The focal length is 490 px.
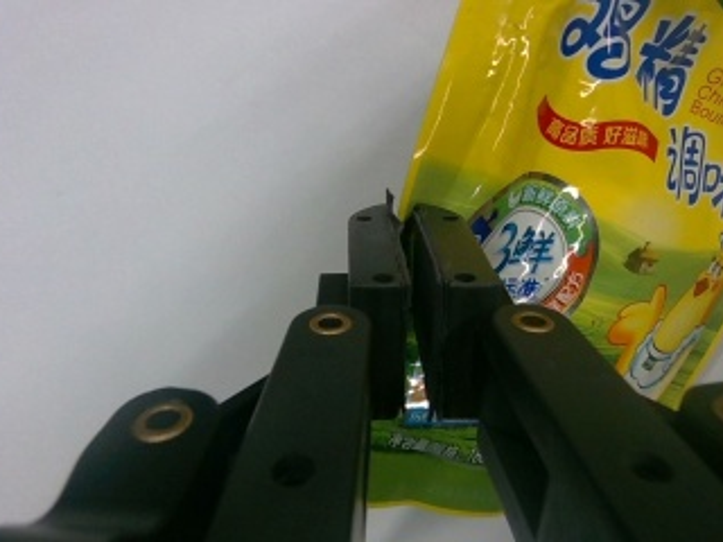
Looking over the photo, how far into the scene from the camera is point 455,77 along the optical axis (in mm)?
115

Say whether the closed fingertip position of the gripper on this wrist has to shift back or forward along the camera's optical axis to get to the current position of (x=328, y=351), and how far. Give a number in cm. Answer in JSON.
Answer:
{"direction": "back", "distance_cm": 3.8}

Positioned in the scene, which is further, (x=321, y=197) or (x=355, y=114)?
(x=355, y=114)

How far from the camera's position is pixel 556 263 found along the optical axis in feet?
0.40

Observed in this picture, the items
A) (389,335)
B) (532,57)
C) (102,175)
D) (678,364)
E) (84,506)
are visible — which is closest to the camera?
(84,506)

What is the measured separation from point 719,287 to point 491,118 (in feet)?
0.26

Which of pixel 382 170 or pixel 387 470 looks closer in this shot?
pixel 387 470

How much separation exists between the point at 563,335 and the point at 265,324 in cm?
15.3

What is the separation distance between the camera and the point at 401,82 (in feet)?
0.86

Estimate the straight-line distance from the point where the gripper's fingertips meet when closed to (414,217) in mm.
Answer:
14

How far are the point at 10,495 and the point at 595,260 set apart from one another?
20.7 cm

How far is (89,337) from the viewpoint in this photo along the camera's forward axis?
19.9 cm

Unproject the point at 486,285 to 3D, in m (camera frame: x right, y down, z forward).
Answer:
(0.021, 0.002, 0.082)

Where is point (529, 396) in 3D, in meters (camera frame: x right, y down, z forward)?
(0.021, 0.015, 0.060)

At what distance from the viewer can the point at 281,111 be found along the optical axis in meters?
0.25

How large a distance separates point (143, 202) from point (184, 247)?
0.03 metres

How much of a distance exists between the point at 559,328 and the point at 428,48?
243 millimetres

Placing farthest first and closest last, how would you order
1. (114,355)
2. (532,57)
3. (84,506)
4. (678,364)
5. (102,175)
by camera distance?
1. (102,175)
2. (114,355)
3. (678,364)
4. (532,57)
5. (84,506)

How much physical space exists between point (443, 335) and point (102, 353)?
0.540ft

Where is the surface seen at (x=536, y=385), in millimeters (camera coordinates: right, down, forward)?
(22, 14, 59)

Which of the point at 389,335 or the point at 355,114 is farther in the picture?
the point at 355,114

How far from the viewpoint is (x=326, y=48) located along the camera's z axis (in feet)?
0.88

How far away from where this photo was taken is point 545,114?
122mm

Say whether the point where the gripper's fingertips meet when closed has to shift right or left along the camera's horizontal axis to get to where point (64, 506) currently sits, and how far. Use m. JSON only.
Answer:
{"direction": "left", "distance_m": 0.036}

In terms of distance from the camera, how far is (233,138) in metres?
0.24

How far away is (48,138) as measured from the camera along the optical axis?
0.772 ft

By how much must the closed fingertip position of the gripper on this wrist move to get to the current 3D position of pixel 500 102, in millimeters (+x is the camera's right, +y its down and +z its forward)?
(27, -37, 13)
